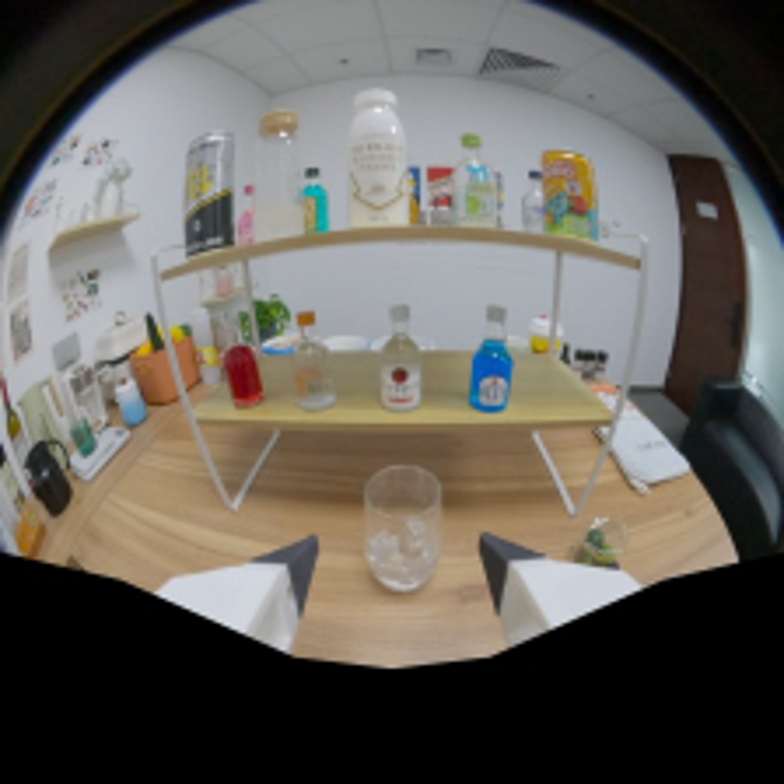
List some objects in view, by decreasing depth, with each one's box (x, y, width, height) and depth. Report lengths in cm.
- white bottle: [192, 308, 28, 77]; 73.2 cm
- two-tier shelf rack: [150, 228, 498, 286]; 32.8 cm
- teal bottle: [301, 168, 28, 66]; 30.4 cm
- red liquid bottle: [224, 343, 38, 67]; 29.6 cm
- clear liquor bottle: [294, 312, 42, 98]; 29.0 cm
- clear drinking glass: [364, 466, 77, 126]; 27.8 cm
- white bottle: [522, 172, 20, 62]; 27.4 cm
- clear liquor bottle: [382, 304, 42, 106]; 27.0 cm
- blue liquor bottle: [469, 304, 45, 109]; 26.7 cm
- clear liquor bottle: [452, 133, 45, 95]; 20.3 cm
- white bottle: [350, 88, 60, 140]; 20.1 cm
- glass jar with lid: [252, 108, 52, 134]; 19.2 cm
- black and silver can: [186, 130, 48, 126]; 18.8 cm
- yellow drink can: [542, 150, 56, 92]; 17.9 cm

